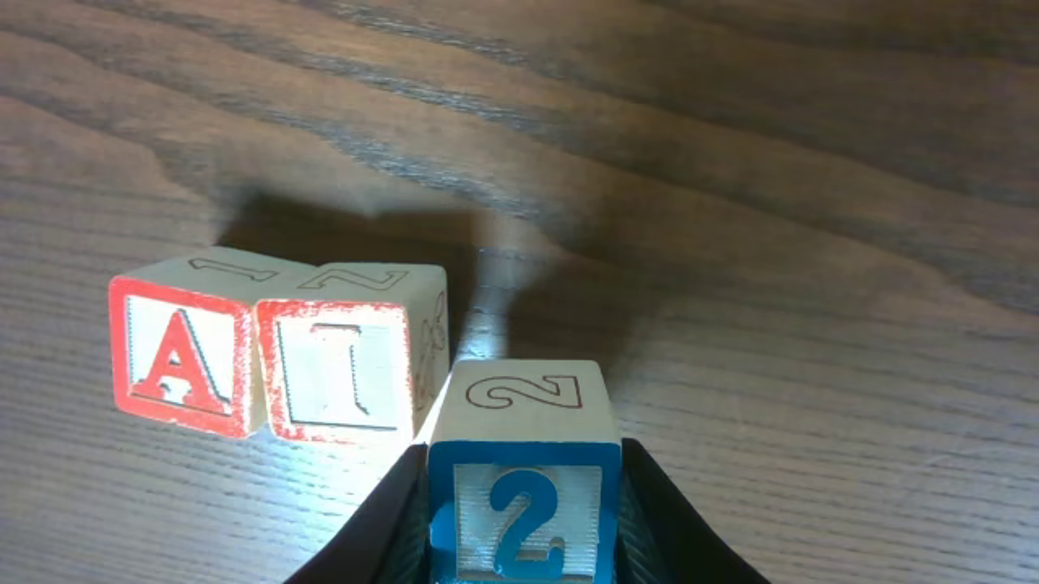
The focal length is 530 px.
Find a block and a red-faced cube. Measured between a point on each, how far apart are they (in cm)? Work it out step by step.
Block: at (525, 448), depth ≈ 7.9 cm
Red-faced cube: at (351, 323), depth ≈ 9.5 cm
Offset across the image ≈ 3.6 cm
Depth offset = 9.5 − 7.9 = 1.6 cm
Straight-line distance = √(offset across the image² + depth offset²) = √(3.6² + 1.6²) = 3.9 cm
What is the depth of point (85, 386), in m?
0.145
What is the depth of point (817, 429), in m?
0.124
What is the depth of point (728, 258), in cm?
11.6
